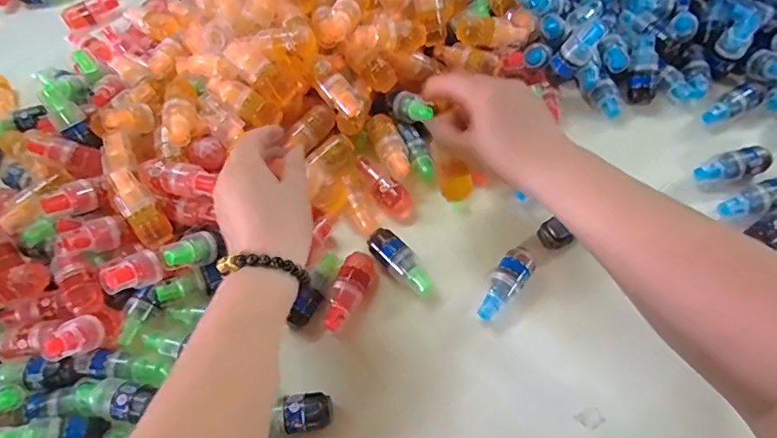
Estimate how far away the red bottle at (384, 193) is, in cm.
51.3
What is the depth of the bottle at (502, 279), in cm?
44.8
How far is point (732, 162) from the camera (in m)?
0.490
